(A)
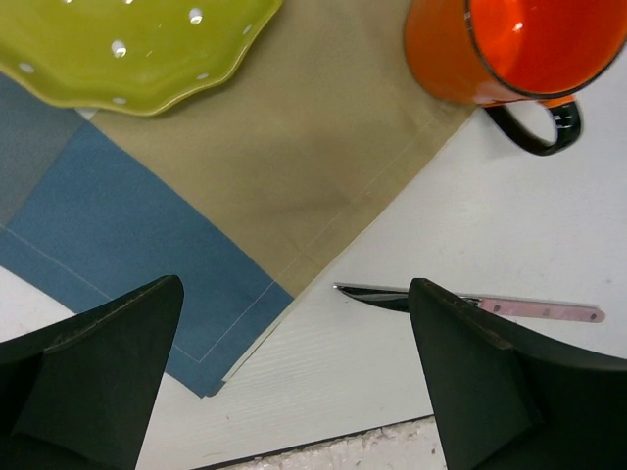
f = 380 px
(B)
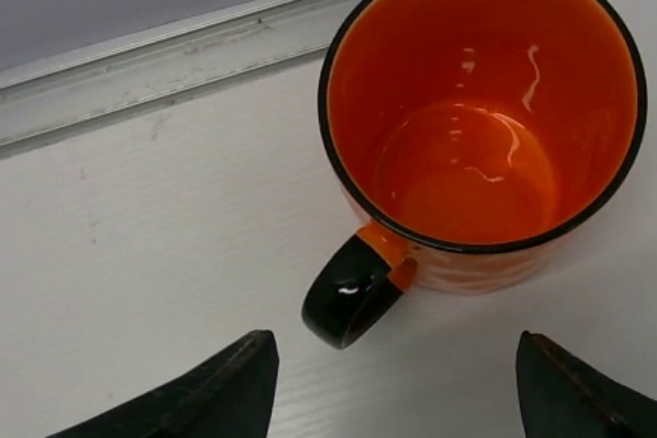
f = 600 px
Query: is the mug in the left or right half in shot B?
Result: right
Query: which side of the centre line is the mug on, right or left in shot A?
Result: right
